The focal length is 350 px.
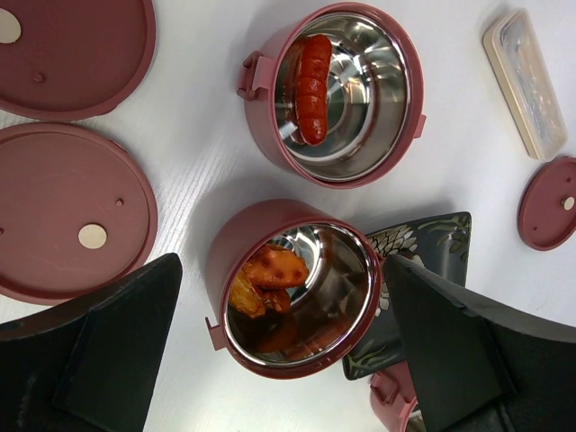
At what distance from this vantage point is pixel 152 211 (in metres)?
0.301

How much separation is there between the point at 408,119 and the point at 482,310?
0.863ft

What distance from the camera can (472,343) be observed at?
0.082 meters

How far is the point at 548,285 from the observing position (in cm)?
59.3

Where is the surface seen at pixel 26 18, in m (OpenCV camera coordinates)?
(-0.179, -0.137, 0.237)

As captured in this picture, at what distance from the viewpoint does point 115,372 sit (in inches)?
3.66

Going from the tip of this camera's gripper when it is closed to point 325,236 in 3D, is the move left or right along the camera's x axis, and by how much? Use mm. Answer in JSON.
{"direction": "right", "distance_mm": 37}

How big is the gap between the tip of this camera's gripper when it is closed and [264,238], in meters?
0.110

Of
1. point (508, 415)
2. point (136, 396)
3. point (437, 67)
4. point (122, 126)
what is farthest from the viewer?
point (437, 67)

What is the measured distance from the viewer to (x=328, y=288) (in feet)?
1.188

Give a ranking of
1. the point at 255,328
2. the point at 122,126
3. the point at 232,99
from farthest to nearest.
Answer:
1. the point at 255,328
2. the point at 232,99
3. the point at 122,126

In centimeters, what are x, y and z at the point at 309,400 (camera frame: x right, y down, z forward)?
(2.5, 23.4, 44.9)

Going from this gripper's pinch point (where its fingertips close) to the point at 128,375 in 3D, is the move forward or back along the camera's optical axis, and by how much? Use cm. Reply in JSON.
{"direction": "back", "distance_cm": 4.9}

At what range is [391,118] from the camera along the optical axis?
1.077 feet

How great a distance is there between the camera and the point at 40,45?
0.244 metres

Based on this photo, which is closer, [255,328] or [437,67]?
[255,328]

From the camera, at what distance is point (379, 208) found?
1.334 ft

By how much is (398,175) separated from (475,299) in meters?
0.326

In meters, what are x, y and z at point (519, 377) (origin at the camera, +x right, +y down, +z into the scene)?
(0.044, 0.030, 0.066)

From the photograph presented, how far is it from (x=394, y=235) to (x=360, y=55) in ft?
0.645

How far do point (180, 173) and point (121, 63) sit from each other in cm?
9.6

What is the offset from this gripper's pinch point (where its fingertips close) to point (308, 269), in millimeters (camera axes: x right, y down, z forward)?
(22, 33, 218)

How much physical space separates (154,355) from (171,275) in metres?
0.030

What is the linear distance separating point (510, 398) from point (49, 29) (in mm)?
323

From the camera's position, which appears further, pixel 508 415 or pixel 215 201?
pixel 215 201

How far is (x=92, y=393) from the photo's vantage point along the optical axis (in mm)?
82

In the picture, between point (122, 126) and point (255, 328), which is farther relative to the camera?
point (255, 328)
